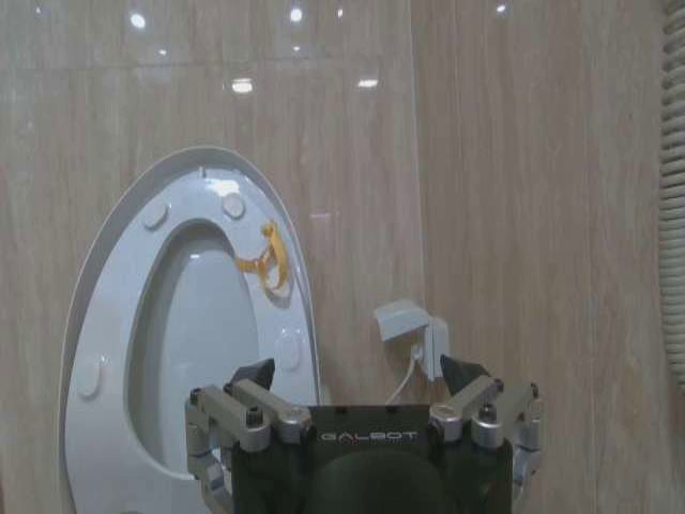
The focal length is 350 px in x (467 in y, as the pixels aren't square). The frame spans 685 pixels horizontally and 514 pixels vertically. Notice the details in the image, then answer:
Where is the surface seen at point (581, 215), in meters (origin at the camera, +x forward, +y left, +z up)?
(0.372, -0.255, 0.036)

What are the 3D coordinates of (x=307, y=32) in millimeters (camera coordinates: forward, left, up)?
(841, 88, 411)

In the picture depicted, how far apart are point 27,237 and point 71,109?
0.791ft

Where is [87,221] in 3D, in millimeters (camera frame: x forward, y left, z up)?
(810, 597, 68)

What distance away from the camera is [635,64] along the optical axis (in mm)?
309

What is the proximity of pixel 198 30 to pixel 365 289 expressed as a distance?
607 mm

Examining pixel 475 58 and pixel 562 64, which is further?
pixel 475 58

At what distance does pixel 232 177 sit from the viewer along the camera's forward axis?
600 mm

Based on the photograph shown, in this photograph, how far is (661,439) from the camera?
296mm

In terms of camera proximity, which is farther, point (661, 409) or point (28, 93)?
point (28, 93)

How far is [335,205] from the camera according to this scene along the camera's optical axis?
2.852 feet

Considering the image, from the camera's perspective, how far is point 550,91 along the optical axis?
0.411 metres

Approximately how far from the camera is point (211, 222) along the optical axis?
56.7 centimetres

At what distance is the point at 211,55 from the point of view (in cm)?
81.9

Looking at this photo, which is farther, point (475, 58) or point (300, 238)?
point (300, 238)

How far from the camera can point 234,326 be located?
57.9 cm

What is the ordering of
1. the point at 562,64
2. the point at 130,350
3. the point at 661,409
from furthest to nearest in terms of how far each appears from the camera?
1. the point at 130,350
2. the point at 562,64
3. the point at 661,409

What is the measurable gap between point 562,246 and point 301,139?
2.009 feet

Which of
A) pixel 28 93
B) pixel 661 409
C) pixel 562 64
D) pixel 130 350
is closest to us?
pixel 661 409

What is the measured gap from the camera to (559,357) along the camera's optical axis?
0.414 m

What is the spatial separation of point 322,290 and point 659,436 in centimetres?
66.2

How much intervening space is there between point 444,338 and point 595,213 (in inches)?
16.89

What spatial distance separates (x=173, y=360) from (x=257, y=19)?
24.11 inches
